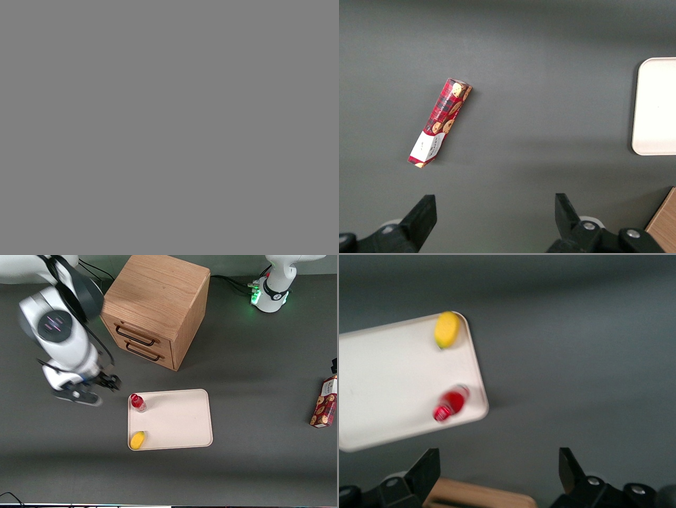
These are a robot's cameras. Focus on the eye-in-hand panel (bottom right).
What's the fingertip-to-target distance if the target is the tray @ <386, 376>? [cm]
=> 44.1 centimeters
